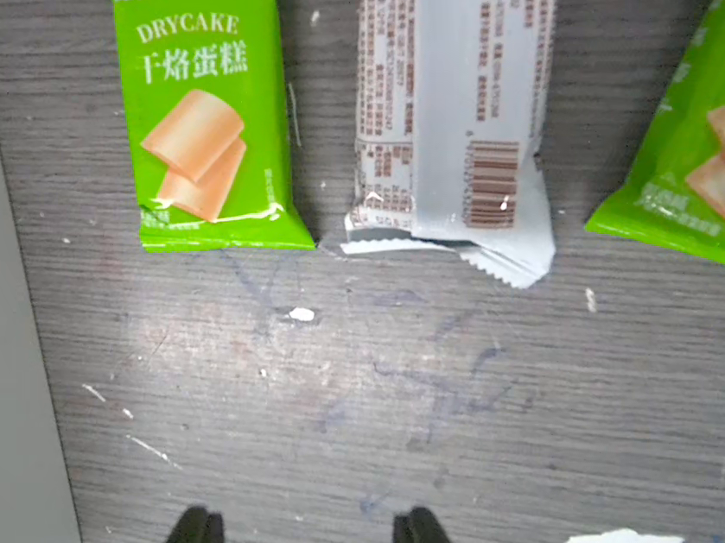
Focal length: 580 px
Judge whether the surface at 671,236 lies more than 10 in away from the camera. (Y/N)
N.
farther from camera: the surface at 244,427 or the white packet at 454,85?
It would be the surface at 244,427.
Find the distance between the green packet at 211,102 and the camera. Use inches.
5.8 in from the camera.
